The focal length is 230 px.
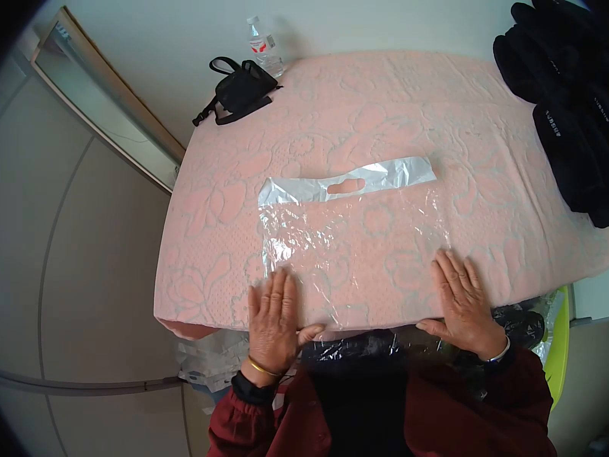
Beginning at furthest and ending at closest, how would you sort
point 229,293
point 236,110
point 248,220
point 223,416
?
point 236,110, point 248,220, point 229,293, point 223,416

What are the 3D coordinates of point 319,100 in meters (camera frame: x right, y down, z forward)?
(0.035, -0.320, 0.523)

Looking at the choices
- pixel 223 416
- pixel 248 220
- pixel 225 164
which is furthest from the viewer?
pixel 225 164

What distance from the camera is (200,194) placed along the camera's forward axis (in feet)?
1.613

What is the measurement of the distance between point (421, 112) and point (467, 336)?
470mm

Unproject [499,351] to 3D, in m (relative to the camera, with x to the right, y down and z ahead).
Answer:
(0.283, 0.175, 0.214)

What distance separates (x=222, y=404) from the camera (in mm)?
279

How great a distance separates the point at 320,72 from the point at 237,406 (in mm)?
804

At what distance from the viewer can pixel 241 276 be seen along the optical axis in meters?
0.394

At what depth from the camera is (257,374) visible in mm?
291

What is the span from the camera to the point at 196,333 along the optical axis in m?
0.524

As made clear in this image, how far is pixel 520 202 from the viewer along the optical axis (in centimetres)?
30.9

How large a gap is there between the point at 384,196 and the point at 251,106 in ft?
1.439

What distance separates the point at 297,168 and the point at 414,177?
0.225 m

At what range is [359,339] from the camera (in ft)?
1.077

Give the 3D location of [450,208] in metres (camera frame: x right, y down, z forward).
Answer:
(0.253, -0.038, 0.350)

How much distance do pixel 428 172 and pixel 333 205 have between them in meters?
0.174

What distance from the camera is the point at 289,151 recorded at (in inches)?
18.72

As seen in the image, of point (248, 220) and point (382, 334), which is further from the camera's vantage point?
point (248, 220)

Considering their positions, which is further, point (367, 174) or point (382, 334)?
point (367, 174)

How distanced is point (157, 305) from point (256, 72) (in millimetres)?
671

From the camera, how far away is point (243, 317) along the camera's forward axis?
36.4cm
